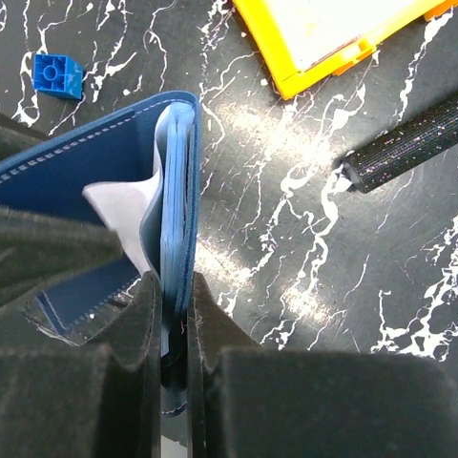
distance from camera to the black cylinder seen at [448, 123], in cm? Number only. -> 31.3
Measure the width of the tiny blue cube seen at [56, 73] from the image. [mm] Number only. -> 46
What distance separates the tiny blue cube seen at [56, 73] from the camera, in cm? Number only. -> 34.4
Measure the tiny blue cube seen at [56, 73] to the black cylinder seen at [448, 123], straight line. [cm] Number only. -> 34.7
